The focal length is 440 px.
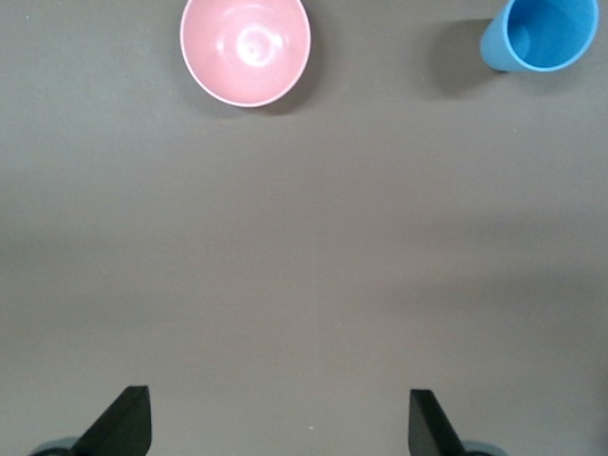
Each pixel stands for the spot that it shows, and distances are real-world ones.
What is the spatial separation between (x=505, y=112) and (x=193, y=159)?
37.2 cm

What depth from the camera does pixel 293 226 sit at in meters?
0.548

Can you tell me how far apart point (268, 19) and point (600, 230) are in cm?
46.5

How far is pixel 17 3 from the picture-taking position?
516mm

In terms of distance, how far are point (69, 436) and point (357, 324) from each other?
0.451 m

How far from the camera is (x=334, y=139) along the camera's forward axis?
1.720 feet

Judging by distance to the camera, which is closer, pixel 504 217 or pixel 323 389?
pixel 504 217

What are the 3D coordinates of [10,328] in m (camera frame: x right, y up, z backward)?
(-0.402, -0.138, -0.603)

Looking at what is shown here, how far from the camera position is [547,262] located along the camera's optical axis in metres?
0.537

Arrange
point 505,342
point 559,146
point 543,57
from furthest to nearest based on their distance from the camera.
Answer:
point 505,342
point 559,146
point 543,57

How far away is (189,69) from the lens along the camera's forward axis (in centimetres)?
51.9

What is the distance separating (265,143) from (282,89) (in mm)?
74

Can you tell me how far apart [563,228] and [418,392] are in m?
0.479

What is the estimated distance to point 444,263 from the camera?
54.5 centimetres

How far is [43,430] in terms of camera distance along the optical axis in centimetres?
63.5

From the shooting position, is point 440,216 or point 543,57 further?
point 440,216

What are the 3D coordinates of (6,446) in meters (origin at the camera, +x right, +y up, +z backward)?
(-0.439, -0.322, -0.644)

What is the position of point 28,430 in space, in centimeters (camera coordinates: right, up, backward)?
(-40.1, -29.5, -63.6)

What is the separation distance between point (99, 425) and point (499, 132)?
1.675ft

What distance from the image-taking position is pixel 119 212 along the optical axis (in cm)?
56.0

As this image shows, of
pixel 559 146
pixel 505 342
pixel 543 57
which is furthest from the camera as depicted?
pixel 505 342

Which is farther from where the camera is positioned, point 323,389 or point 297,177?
point 323,389

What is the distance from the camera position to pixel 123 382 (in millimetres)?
610
